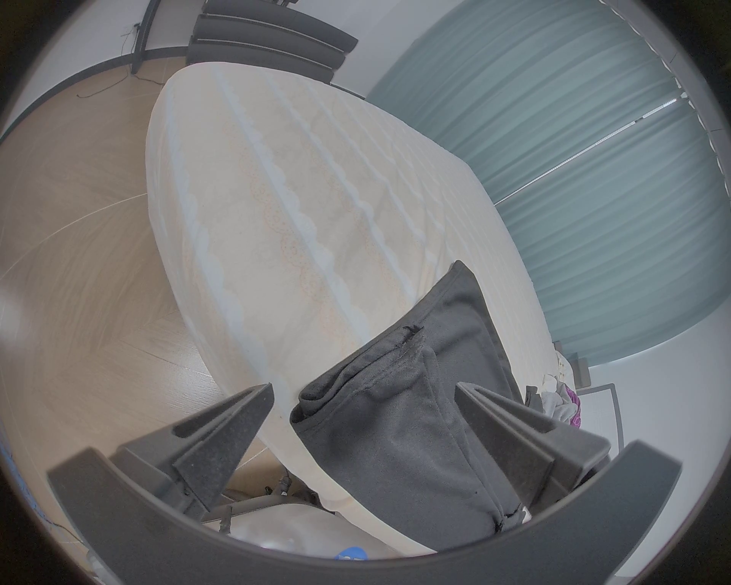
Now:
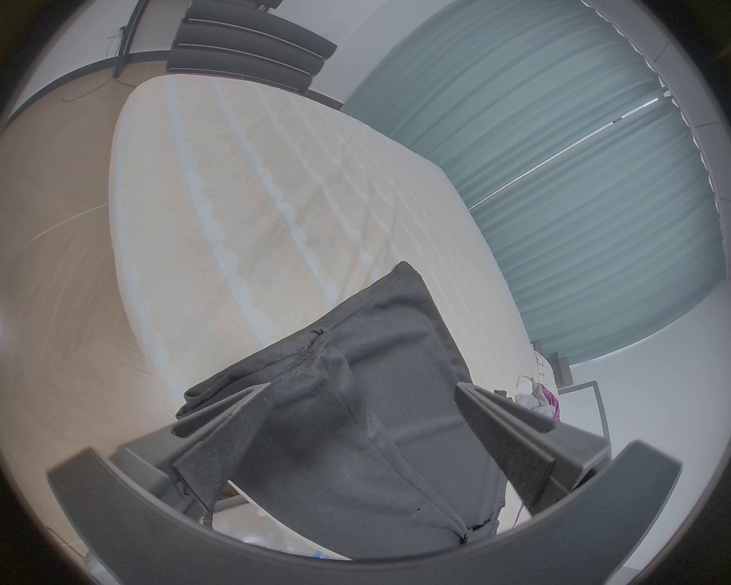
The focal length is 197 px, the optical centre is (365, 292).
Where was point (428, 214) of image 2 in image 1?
[467, 213]
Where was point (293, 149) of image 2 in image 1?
[354, 146]
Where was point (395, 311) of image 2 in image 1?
[457, 308]
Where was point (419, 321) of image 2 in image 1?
[473, 318]
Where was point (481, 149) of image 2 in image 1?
[506, 146]
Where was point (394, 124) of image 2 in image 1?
[418, 119]
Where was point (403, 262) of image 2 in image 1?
[458, 261]
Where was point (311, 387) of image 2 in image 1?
[410, 380]
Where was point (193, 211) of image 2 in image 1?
[280, 203]
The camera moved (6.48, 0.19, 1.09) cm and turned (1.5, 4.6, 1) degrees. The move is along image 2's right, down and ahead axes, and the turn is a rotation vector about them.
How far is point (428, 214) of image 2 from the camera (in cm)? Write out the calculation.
Match in image 1: (467, 213)
Lens distortion: too large to triangulate
Depth by eye ~ 48.9 cm
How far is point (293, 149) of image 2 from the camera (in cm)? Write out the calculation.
Match in image 1: (354, 146)
Lens distortion: too large to triangulate
Depth by eye ~ 24.0 cm
